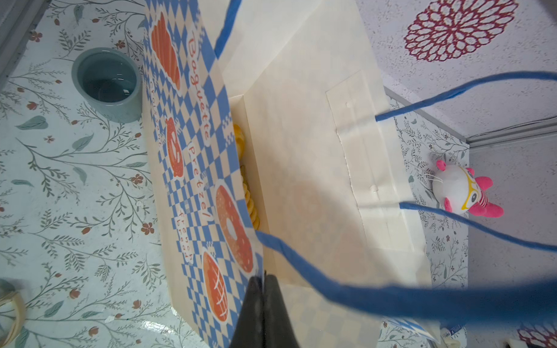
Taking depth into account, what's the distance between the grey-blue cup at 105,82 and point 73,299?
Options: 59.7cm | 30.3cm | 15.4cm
30.3cm
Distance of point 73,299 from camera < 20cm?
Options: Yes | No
No
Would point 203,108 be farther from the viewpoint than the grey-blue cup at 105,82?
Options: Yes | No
No
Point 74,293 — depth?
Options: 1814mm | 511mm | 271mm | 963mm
271mm
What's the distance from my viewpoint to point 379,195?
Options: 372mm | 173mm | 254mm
173mm
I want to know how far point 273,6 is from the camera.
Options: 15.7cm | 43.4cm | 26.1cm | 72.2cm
15.7cm
